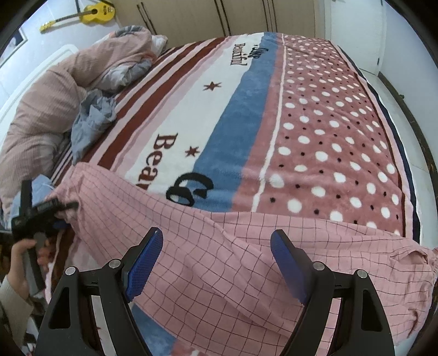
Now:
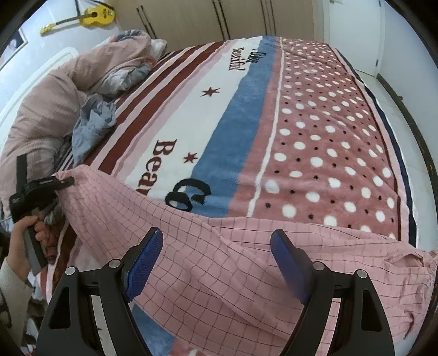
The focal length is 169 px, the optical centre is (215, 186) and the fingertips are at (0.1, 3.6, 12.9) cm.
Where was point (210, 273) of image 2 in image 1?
[212, 270]
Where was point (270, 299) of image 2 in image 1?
[276, 298]
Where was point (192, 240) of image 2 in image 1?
[194, 236]
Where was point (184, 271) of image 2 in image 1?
[185, 268]
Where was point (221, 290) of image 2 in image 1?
[225, 289]
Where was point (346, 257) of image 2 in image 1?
[353, 254]
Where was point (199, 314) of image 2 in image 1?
[202, 313]
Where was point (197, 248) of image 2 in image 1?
[199, 244]
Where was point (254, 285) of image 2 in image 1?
[259, 283]
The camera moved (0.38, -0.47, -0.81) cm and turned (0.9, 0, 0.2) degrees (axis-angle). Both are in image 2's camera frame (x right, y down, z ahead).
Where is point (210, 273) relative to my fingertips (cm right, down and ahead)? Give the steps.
In image 1: (212, 270)
Lens distortion: small
Corrected for the turn = (212, 270) rotated by (-0.9, 0, -0.2) degrees = (212, 273)
Parallax in x = 212 - 210 = 2 px, too small to triangulate
Depth: about 17.4 cm
Right of the camera: about -0.6 cm
Down from the camera: about 9.9 cm
From the fingertips = (right, down, depth) - fingertips = (-0.6, 9.9, 17.4) - (0.1, 3.6, 12.9) = (-0.7, 6.3, 4.5) cm
If I closed now, would that point be between the fingertips? no
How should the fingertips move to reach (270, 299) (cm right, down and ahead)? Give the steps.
In image 1: (276, 298)
Lens distortion: too large to triangulate
Depth: about 13.9 cm
Right of the camera: about 5.7 cm
Down from the camera: about 11.8 cm
From the fingertips = (right, down, depth) - fingertips = (5.7, 11.8, 13.9) - (0.1, 3.6, 12.9) = (5.6, 8.2, 1.0) cm
If I closed now, would that point be between the fingertips? no
